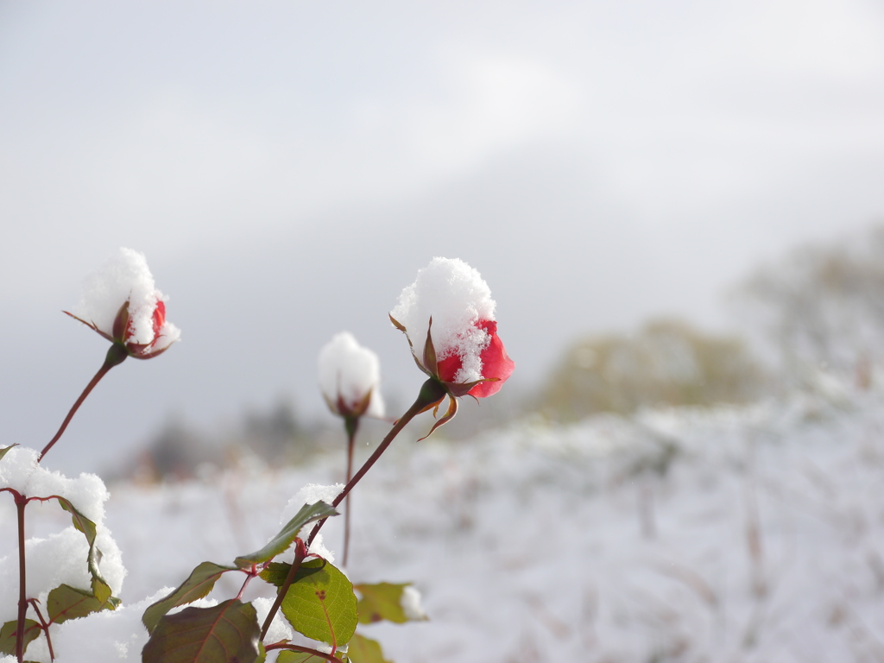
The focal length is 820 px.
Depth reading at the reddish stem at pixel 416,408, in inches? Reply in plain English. The reddish stem at pixel 416,408 is at a depth of 12.0 in.
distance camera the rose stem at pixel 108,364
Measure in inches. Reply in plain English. Looking through the camera, the rose stem at pixel 108,364 is about 13.3 in away.
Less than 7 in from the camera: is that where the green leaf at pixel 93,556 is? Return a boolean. False
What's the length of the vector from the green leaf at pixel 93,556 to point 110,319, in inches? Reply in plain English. The Euclidean distance from the green leaf at pixel 93,556 to point 110,319 measures 3.9 in.
